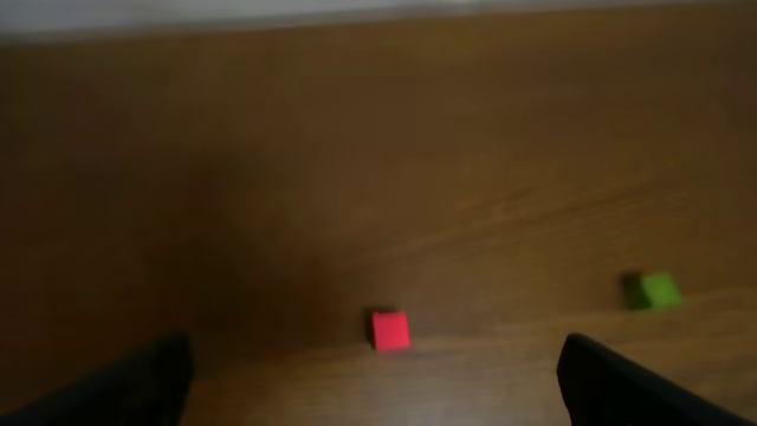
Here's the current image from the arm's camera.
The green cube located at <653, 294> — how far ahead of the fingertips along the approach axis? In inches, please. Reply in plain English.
Along where the gripper points, the separation between its tips and the green cube located at <653, 294> is 7.9 in.
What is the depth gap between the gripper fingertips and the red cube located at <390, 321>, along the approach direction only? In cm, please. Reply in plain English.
The forward distance from the fingertips along the tool axis to the red cube located at <390, 321> is 16.5 cm.
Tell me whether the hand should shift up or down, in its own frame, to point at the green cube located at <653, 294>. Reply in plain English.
To aim directly at the green cube located at <653, 294>, the end effector must shift, in its own frame, down.
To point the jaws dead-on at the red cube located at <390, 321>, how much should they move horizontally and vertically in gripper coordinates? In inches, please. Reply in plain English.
The alignment correction needed for the red cube located at <390, 321> in the tool frame is 0.2 in to the right and 5.5 in down.
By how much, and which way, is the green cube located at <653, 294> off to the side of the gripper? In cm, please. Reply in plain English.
To be in line with the green cube located at <653, 294>, the fingertips should slide 22.7 cm to the right.
